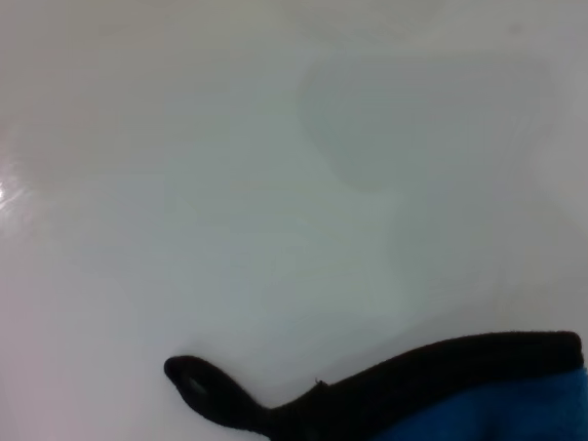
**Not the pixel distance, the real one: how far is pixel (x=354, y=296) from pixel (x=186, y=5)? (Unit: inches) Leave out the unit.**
5.9

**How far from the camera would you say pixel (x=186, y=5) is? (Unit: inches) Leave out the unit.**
10.7

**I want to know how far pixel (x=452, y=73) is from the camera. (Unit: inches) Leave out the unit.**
10.0

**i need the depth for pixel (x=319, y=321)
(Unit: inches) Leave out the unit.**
8.3

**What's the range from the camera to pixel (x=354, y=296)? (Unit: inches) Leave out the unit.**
8.4

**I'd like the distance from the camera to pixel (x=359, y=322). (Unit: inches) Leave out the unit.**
8.2

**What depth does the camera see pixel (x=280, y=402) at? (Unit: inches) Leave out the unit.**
7.8

